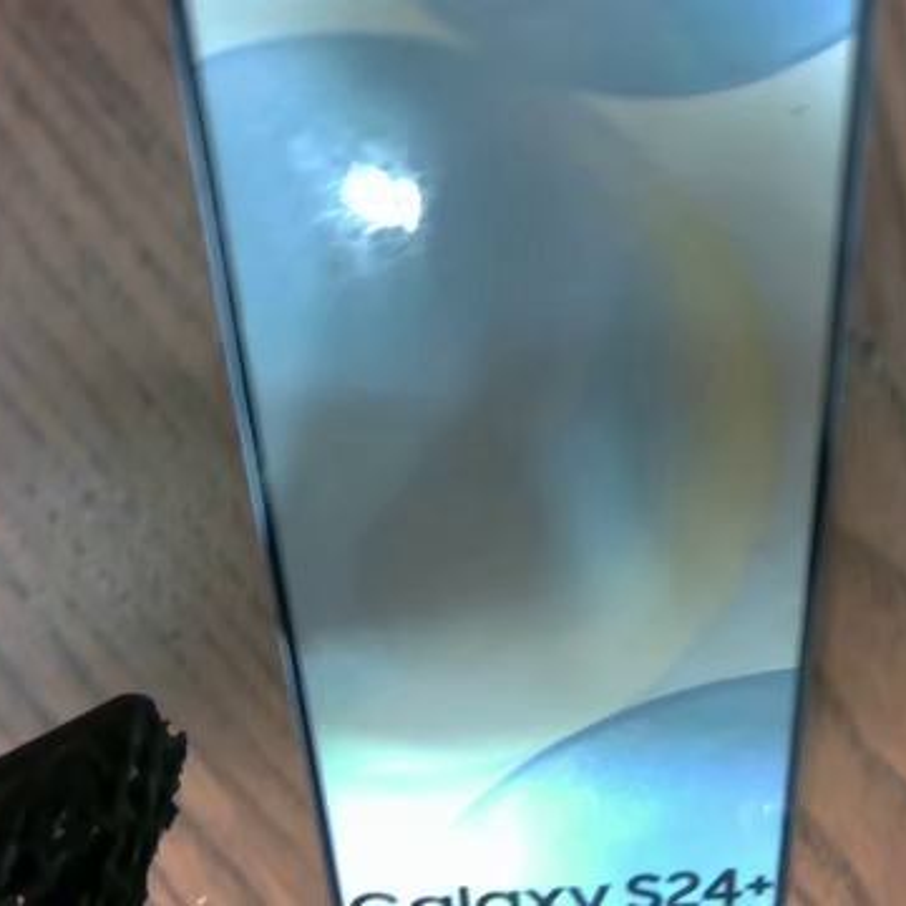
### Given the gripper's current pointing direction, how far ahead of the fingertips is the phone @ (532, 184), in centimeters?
2.8 centimeters

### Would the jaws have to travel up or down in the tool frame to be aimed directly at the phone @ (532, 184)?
up

